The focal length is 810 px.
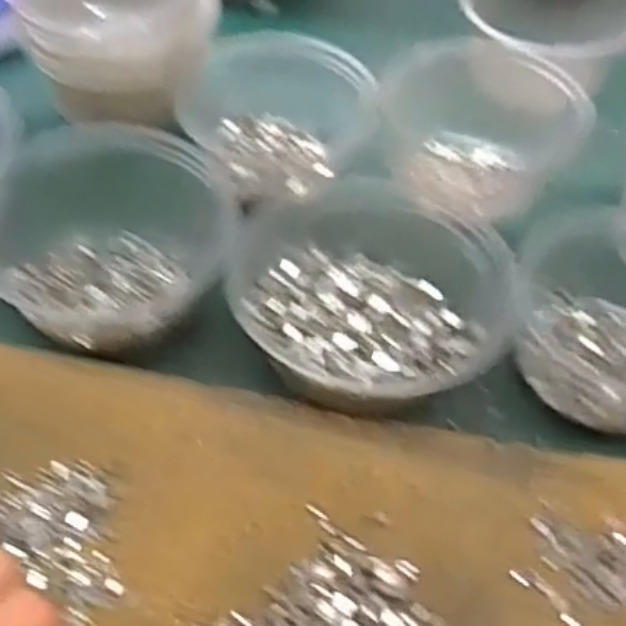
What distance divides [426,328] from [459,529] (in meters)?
0.10

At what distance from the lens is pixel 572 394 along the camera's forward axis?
16.39 inches

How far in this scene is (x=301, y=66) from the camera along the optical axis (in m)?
0.53

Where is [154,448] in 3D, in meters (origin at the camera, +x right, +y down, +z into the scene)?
(-0.078, 0.067, 0.387)

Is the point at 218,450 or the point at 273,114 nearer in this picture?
the point at 218,450

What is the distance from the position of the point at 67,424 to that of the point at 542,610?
0.23 meters

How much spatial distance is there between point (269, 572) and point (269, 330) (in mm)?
115

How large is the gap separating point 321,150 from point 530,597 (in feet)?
0.98

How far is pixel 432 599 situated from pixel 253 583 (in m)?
0.08

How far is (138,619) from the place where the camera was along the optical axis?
0.33m

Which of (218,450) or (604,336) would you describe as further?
(604,336)

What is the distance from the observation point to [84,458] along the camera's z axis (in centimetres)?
37.4

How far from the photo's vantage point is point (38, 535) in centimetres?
34.3

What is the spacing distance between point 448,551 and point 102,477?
0.534 ft

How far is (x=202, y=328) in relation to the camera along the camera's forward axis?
428 mm

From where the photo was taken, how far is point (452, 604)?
13.66 inches

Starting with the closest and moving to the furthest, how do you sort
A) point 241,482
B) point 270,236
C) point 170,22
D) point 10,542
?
point 10,542
point 241,482
point 270,236
point 170,22

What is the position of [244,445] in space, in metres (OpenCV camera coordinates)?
(-0.034, 0.066, 0.395)

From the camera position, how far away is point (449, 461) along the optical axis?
0.40 m

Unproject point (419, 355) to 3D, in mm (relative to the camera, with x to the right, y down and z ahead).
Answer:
(50, 22, 404)

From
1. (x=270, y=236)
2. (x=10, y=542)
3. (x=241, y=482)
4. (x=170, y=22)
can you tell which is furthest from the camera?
(x=170, y=22)

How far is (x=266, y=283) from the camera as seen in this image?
1.383 ft

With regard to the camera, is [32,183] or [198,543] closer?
[198,543]
